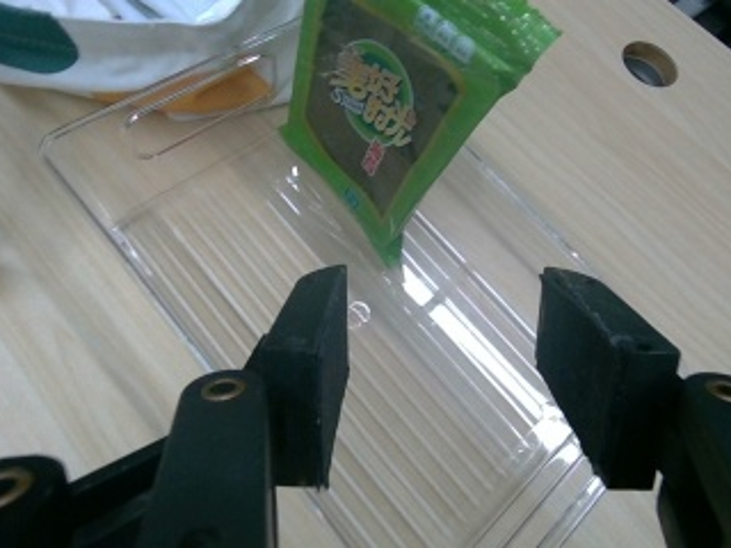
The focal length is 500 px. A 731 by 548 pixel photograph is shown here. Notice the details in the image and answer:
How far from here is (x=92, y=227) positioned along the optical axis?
28.7cm

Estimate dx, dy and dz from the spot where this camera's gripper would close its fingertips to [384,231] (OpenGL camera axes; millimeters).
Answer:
(-6, 30, -161)

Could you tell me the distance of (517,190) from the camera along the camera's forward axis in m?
0.328

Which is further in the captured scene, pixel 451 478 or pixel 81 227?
pixel 81 227

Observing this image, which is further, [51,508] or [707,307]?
[707,307]

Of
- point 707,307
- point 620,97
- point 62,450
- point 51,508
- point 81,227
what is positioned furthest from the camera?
point 620,97

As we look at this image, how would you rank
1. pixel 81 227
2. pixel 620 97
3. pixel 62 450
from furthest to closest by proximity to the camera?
1. pixel 620 97
2. pixel 81 227
3. pixel 62 450

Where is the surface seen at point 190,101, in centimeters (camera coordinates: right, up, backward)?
(-10.3, 10.2, -30.1)

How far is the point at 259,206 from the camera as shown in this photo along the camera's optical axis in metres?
0.303

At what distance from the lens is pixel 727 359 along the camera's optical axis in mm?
298

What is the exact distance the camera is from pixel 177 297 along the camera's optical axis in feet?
0.908

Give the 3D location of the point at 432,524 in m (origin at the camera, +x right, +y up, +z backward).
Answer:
(0.034, -0.125, -0.245)

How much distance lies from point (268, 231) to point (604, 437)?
24.8cm

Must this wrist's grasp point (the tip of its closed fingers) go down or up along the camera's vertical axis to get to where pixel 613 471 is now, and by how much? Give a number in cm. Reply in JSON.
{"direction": "down", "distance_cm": 2.4}

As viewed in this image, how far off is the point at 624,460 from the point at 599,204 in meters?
0.296

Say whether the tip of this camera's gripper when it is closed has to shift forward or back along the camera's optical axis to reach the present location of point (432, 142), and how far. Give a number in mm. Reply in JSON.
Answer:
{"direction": "forward", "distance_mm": 110}

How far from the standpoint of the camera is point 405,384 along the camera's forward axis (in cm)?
27.1

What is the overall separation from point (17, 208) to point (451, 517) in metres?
0.287

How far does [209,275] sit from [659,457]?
251 millimetres

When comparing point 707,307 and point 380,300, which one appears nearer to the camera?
point 380,300

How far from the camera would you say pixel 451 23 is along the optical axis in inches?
7.36

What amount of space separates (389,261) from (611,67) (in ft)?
0.853

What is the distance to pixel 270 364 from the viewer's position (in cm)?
7.3

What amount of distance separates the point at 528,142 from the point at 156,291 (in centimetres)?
26.0

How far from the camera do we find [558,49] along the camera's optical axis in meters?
0.385

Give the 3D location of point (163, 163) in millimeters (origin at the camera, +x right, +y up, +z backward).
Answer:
(-121, 67, -307)

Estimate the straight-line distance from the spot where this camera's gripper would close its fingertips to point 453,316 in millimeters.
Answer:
182
